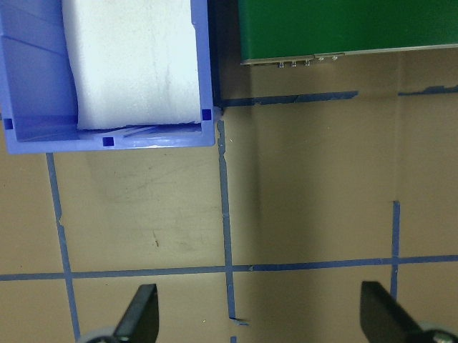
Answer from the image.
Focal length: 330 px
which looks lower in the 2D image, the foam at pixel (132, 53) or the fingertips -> The fingertips are lower in the 2D image.
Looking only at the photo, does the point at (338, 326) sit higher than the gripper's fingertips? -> No.
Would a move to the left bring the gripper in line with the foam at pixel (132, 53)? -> Yes
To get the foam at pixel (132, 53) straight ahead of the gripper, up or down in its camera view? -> Head up to aim at the foam at pixel (132, 53).
